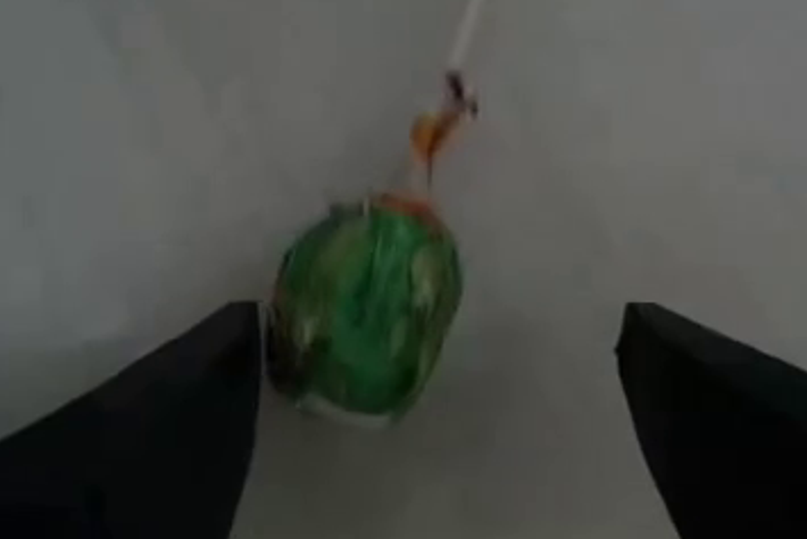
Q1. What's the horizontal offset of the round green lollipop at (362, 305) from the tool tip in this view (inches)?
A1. My estimate is 0.5 inches left.

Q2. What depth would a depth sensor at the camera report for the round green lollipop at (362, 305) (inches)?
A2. About 3.6 inches.

